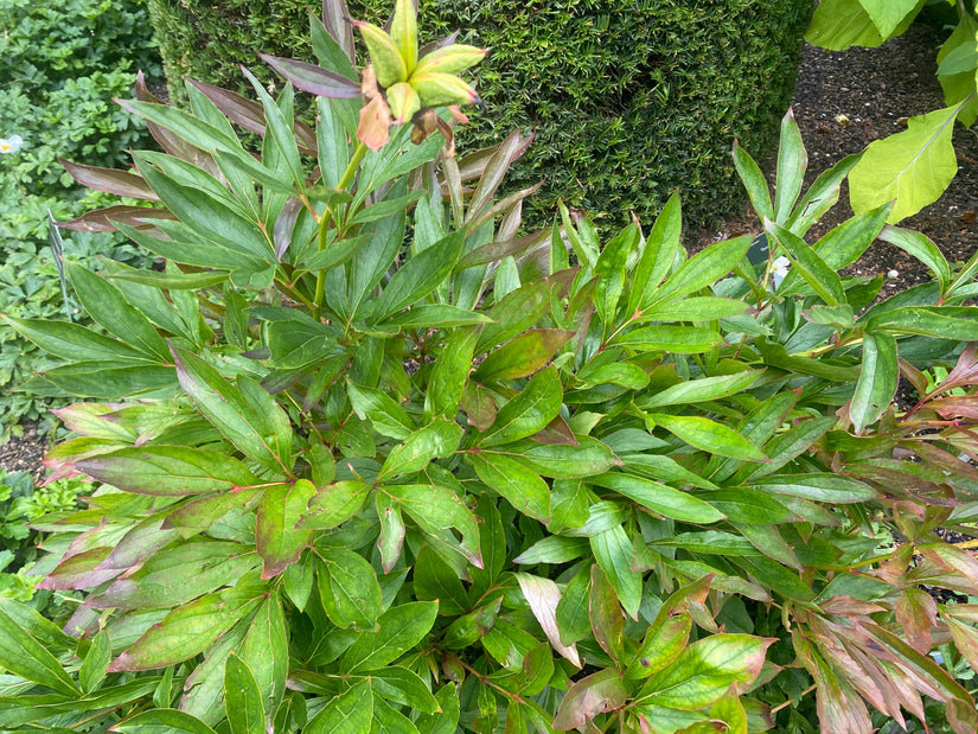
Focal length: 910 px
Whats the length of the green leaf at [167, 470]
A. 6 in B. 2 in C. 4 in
C. 4 in
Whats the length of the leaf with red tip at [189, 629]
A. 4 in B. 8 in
A. 4 in
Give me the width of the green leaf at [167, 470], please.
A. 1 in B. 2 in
A. 1 in
